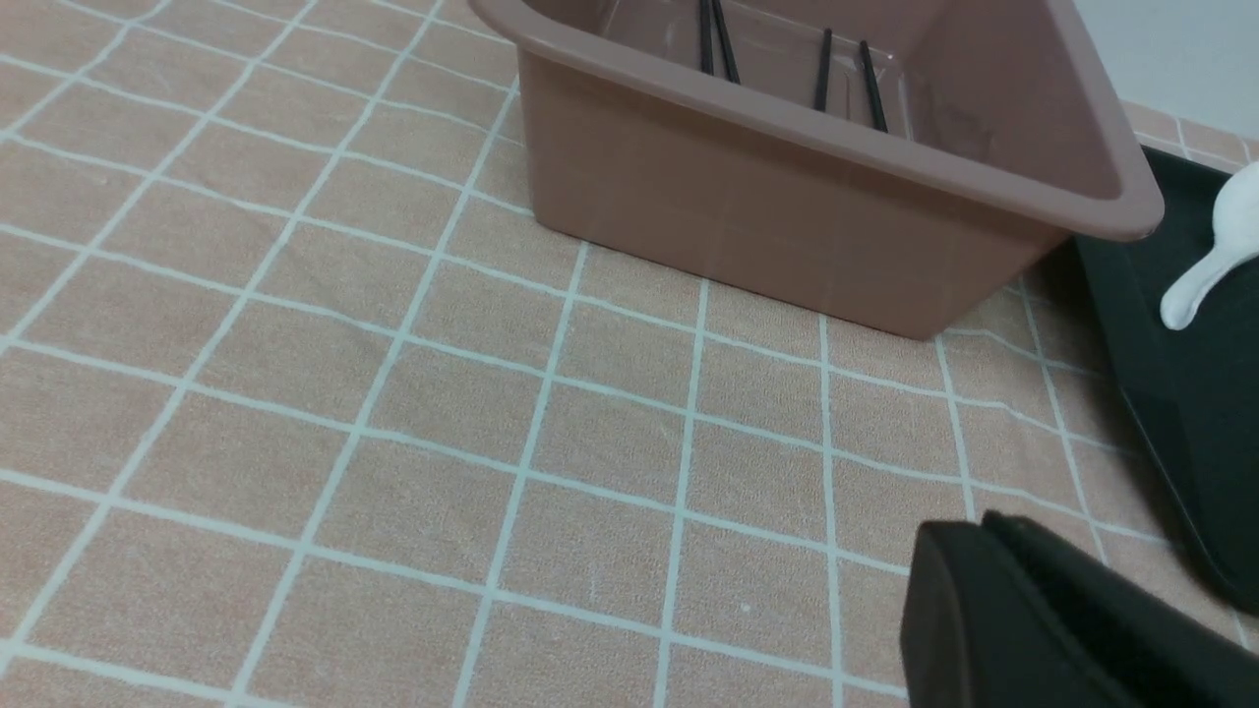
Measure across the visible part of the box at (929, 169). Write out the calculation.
Actual size ≈ 20.3 cm
Edges: (529, 169), (1150, 169)
Size in pixels = 1150 − 529 = 621 px
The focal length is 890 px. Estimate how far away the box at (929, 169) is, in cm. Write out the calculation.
Depth = focal length × actual size / size in pixels = 890 × 20.3 / 621 = 29.1 cm
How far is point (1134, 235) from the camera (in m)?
0.264
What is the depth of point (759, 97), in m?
0.255
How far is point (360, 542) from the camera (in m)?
0.226
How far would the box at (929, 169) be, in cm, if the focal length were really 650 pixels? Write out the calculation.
Depth = focal length × actual size / size in pixels = 650 × 20.3 / 621 = 21.2 cm
